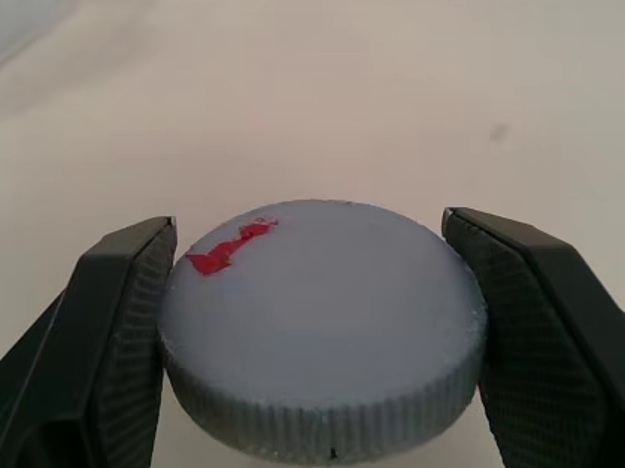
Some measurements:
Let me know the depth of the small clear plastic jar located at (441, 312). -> can't see any small clear plastic jar
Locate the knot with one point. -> no knot in this image
Depth reading at the point at (433, 298)? -> approximately 8.2 centimetres
I'd like to know the distance between the point at (49, 82) and the point at (443, 342). -> approximately 19.0 centimetres
Is distance camera to the grey lid located at (318, 319) smaller than 5 centimetres? Return a boolean. -> false
